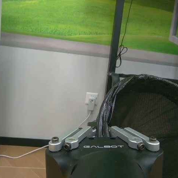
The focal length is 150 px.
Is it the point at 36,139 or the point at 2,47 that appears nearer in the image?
the point at 2,47

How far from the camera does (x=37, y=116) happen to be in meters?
1.04

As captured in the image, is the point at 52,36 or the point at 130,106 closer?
the point at 130,106

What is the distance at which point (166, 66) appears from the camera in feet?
3.53

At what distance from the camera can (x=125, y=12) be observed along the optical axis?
3.303ft

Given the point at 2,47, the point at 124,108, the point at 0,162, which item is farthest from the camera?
the point at 2,47

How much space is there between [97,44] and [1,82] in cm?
70.3

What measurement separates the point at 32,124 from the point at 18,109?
141mm

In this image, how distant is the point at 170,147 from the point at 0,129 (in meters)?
1.10

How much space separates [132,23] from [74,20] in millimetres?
411

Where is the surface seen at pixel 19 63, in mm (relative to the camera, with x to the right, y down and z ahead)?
(-467, -174, 989)

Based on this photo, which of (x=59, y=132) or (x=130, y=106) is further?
(x=59, y=132)

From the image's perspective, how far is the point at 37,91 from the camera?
102.0cm

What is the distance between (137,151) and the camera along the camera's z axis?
0.13 metres

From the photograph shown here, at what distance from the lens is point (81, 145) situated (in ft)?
0.48

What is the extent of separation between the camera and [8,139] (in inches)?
40.52

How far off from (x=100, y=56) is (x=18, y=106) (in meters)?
0.67

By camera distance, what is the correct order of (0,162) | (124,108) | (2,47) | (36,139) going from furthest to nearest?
(36,139)
(2,47)
(0,162)
(124,108)

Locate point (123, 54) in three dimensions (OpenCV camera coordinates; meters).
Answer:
(0.245, -0.242, 1.041)

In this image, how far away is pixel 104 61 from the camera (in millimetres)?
1033

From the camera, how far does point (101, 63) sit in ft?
3.39

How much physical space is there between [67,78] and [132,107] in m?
0.79

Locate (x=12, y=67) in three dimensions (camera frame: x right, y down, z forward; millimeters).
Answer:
(-514, -144, 988)
